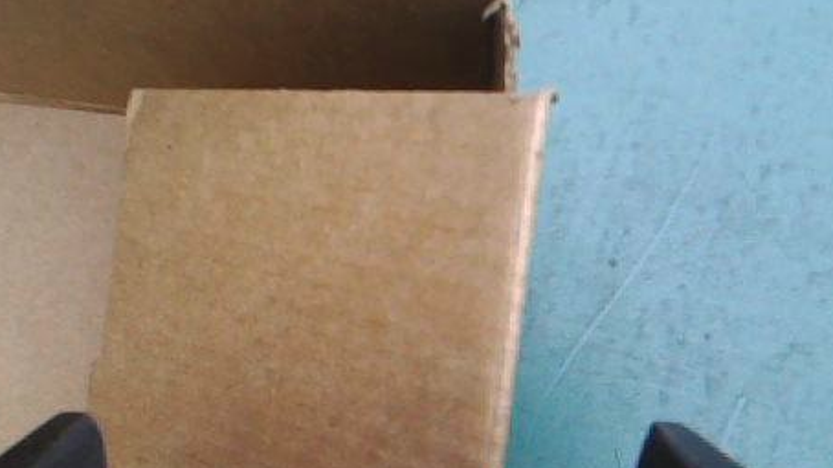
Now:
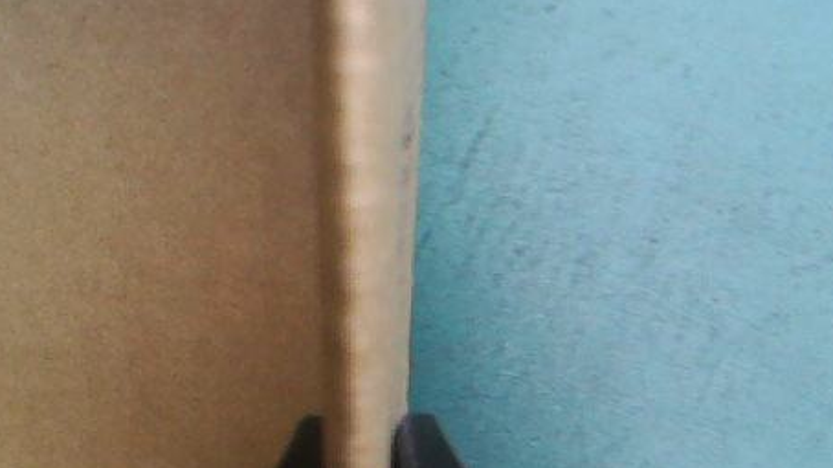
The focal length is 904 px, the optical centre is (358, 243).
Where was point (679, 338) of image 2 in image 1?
[667, 400]
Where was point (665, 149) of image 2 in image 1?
[610, 132]
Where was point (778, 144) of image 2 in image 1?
[767, 102]
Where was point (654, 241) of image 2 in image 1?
[612, 265]
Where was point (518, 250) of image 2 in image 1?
hidden
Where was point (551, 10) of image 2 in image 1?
out of view
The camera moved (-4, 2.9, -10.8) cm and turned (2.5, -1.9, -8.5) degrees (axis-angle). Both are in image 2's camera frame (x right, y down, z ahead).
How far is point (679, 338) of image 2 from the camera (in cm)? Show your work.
In image 1: (667, 400)
Lens distortion: small
Corrected for the turn = (667, 400) rotated by (-2.5, 1.9, 8.5) degrees = (674, 490)
Shift in y = 490 - 338 = 152 px
Pixels from centre = 490 - 243 = 247 px
Depth = (focal length * move down - pixels from centre * move ahead) / shift = (904 * 2.9 - 247 * (-10.8)) / 152 = (2621.6 - (-2667.6)) / 152 = 5289.2 / 152 = 34.8 cm
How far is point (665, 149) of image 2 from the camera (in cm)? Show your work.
In image 1: (610, 132)
Lens distortion: small
Corrected for the turn = (610, 132) rotated by (-2.5, 1.9, 8.5) degrees = (652, 212)
Shift in y = 212 - 149 = 63 px
Pixels from centre = 212 - 243 = -31 px
Depth = (focal length * move down - pixels from centre * move ahead) / shift = (904 * 2.9 - (-31) * (-10.8)) / 63 = (2621.6 - 334.8) / 63 = 2286.8 / 63 = 36.3 cm
